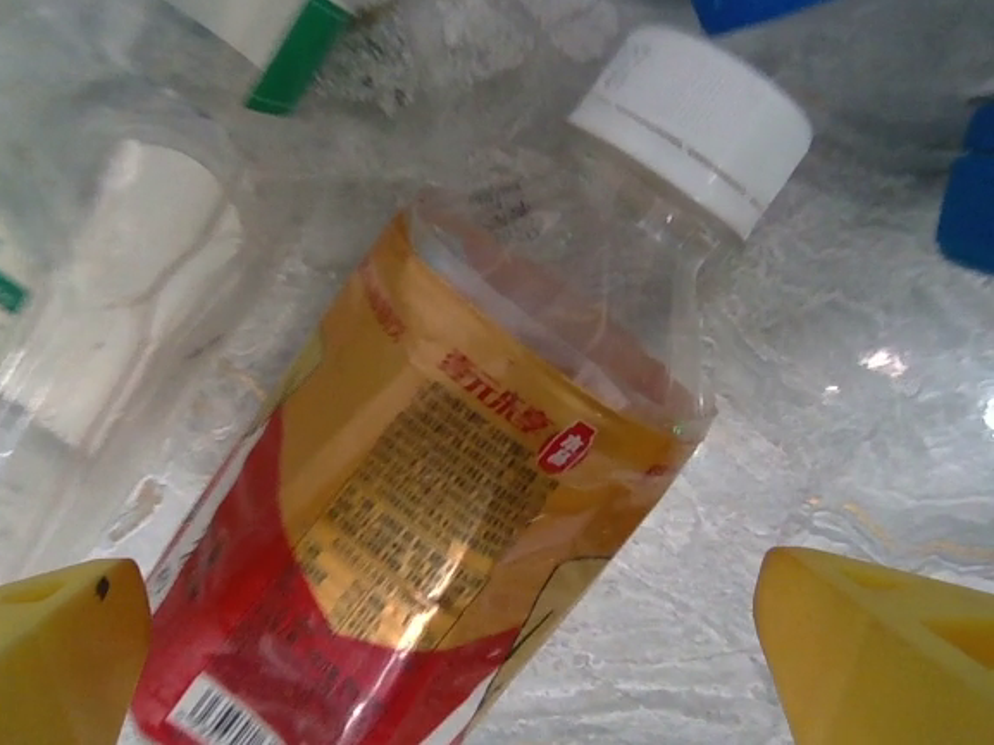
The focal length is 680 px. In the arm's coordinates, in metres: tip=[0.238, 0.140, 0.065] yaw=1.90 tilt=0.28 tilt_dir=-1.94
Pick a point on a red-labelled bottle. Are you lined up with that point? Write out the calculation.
Red-labelled bottle: at (460, 435)
Going straight down, the gripper lands at: (452, 586)
Gap right in the image: about 0.002 m
Gap up in the image: about 0.025 m
Image right, in the arm's axes = (cos(yaw), sin(yaw)) = (cos(1.90), sin(1.90)) = (-0.323, 0.946)
Image up, in the arm's axes = (-sin(yaw), cos(yaw)) = (-0.946, -0.323)
Move = gap right * image right + gap up * image up = 0.002 * (-0.323, 0.946) + 0.025 * (-0.946, -0.323) = (-0.024, -0.006) m
Goal = tip + move = (0.238, 0.140) + (-0.024, -0.006) = (0.214, 0.134) m
Length of the move = sqrt((-0.024)^2 + (-0.006)^2) = 0.025 m
Lined up (within 0.02 m)? 0.025 >= 0.02, so no
